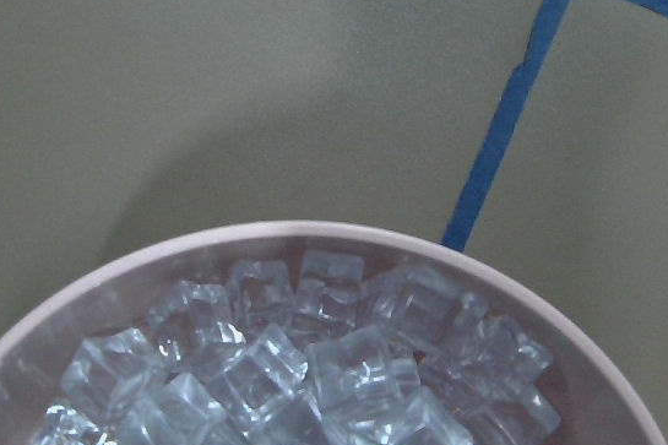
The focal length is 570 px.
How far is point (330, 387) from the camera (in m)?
0.18
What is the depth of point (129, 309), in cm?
17.8
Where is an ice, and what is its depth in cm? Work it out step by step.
Location: (109, 370)
Endpoints: (82, 341), (135, 399)
Span in pixels = √((135 - 82)² + (399 - 341)²) = 79 px
Actual span ≈ 2.6 cm
Depth = focal length × actual span / span in pixels = 570 × 2.6 / 79 = 18.8 cm
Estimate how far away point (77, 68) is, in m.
0.23
